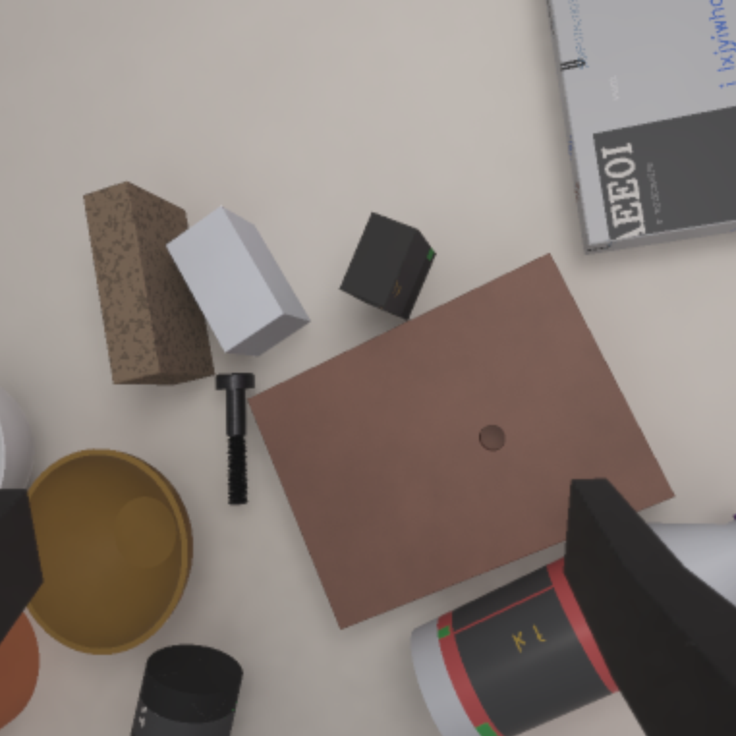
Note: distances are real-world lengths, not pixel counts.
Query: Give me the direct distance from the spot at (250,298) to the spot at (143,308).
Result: Roughly 0.06 meters
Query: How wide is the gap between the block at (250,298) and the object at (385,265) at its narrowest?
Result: Roughly 0.04 meters
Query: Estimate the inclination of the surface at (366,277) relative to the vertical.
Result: Roughly 90°
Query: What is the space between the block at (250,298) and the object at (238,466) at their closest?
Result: Roughly 0.01 meters
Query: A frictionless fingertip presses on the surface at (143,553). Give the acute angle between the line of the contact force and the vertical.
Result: Roughly 0°
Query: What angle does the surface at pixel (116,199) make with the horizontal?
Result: Roughly 0°
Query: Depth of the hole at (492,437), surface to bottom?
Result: Roughly 0.01 meters
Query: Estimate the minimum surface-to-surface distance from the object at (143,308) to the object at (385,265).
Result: Roughly 0.10 meters
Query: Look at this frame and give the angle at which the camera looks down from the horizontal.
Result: Roughly 76°
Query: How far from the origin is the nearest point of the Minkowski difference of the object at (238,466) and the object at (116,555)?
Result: Roughly 0.02 meters
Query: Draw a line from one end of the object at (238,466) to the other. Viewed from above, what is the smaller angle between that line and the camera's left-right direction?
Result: Roughly 88°
